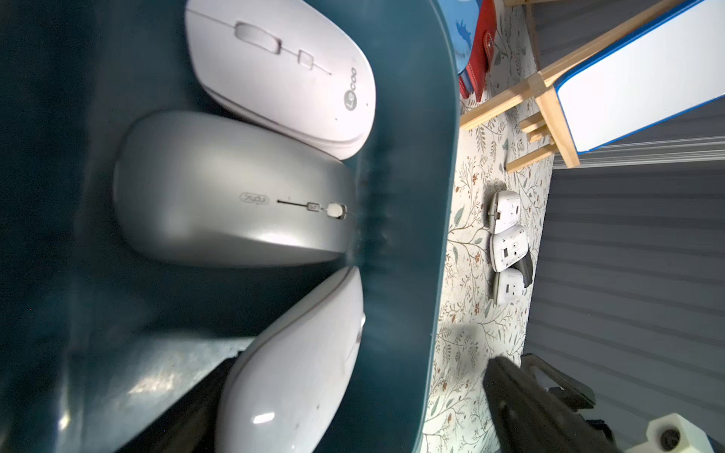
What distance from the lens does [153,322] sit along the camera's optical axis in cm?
10.4

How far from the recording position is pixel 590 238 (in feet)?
2.194

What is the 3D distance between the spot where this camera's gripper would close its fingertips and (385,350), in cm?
6.4

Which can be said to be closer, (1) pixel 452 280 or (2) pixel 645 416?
(1) pixel 452 280

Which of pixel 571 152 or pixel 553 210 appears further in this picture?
pixel 553 210

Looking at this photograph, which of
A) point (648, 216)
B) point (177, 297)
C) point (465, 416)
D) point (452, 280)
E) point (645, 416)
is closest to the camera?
point (177, 297)

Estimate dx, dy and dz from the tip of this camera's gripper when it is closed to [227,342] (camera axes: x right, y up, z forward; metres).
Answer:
(-0.066, -0.003, 0.029)

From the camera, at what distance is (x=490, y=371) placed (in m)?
0.093

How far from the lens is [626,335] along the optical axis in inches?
22.65

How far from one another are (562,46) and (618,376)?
664mm

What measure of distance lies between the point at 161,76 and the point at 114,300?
8.2cm

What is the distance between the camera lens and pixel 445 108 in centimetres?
12.8

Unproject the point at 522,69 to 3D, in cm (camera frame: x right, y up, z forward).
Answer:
(27.4, 25.1, 43.3)

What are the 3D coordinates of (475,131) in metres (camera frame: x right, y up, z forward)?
(0.142, 0.112, 0.319)

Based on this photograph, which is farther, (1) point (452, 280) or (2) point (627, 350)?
(2) point (627, 350)

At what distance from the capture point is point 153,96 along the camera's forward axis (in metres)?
0.098

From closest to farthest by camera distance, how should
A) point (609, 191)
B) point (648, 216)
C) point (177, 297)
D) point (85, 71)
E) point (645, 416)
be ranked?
point (85, 71), point (177, 297), point (645, 416), point (648, 216), point (609, 191)

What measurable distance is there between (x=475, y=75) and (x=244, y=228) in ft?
0.918

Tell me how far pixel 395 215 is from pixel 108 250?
0.425ft

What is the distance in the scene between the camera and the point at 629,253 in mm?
614

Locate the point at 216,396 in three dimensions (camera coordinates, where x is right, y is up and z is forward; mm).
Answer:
(-44, -48, 77)

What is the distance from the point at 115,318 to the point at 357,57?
5.74 inches

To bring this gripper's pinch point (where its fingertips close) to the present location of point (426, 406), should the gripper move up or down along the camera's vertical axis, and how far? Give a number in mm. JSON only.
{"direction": "down", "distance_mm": 40}

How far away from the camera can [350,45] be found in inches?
4.84

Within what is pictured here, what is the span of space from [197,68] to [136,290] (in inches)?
3.22

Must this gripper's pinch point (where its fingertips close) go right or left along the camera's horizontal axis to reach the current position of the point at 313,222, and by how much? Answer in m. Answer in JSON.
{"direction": "left", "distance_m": 0.021}

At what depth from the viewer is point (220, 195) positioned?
0.280ft
